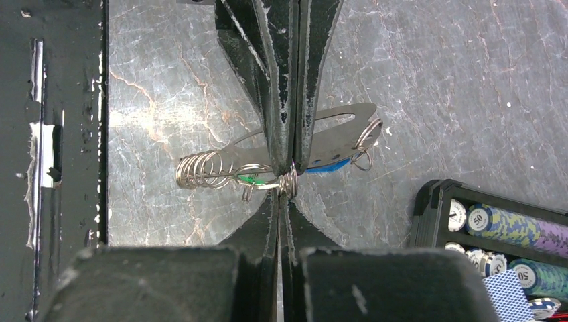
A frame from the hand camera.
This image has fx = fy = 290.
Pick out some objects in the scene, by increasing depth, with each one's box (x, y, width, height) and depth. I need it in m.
blue patterned playing card: [484, 270, 49, 52], 0.316 m
poker chip: [466, 204, 75, 44], 0.328 m
black poker chip tray: [409, 179, 159, 89], 0.332 m
poker chip: [485, 254, 22, 22], 0.347 m
poker chip: [448, 199, 19, 33], 0.352 m

